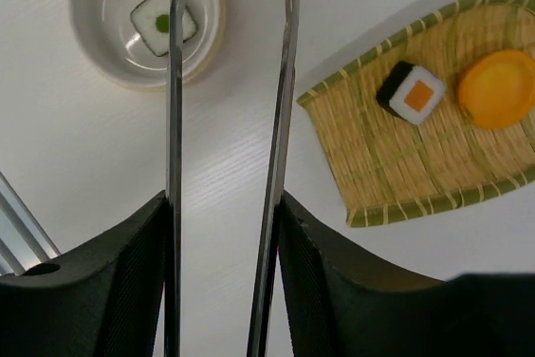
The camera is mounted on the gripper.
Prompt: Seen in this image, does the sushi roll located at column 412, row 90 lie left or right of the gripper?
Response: right

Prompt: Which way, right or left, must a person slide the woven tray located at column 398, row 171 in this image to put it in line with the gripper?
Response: left

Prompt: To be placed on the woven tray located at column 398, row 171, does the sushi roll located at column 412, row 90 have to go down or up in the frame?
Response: down

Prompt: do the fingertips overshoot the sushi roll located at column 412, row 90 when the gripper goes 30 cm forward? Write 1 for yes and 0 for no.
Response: 1

